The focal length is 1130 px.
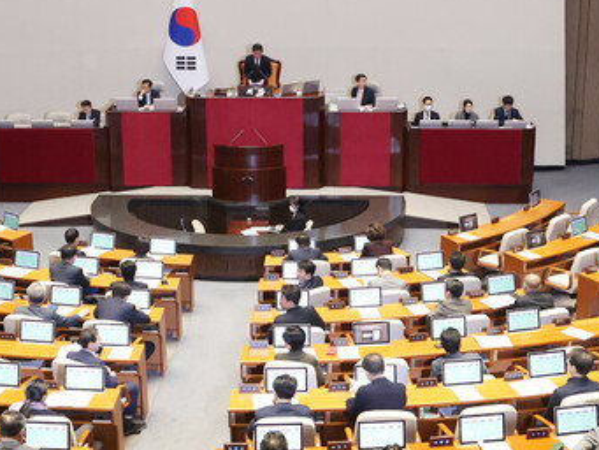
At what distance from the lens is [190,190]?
17.9 m

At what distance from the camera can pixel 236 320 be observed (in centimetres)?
1301

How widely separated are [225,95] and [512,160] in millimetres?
4632

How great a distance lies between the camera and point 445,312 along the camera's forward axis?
10758 mm

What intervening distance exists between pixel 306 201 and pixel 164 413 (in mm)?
7275

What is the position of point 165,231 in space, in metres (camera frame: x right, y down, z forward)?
(-1.85, 0.09, 15.52)

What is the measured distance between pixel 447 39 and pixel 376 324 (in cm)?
1025

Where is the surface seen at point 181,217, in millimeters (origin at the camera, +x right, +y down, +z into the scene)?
(-1713, -114, 16344)

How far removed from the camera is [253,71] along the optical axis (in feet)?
61.7

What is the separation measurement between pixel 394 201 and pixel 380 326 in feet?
21.7

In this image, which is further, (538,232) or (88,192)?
(88,192)

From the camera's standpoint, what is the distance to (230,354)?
12.0 m

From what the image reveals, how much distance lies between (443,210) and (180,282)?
18.5 ft

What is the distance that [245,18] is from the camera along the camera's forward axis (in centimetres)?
1957

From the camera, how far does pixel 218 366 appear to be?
11.6 meters

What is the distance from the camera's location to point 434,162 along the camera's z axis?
17961 mm

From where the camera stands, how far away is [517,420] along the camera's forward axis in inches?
346

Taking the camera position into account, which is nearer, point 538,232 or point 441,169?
point 538,232

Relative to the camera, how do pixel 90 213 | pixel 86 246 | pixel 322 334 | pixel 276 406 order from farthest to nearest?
pixel 90 213, pixel 86 246, pixel 322 334, pixel 276 406

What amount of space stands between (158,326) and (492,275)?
367 centimetres

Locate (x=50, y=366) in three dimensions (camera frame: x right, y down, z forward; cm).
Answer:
(-221, 126, 993)

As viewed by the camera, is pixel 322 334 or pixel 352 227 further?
pixel 352 227

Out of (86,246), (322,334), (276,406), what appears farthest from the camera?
(86,246)
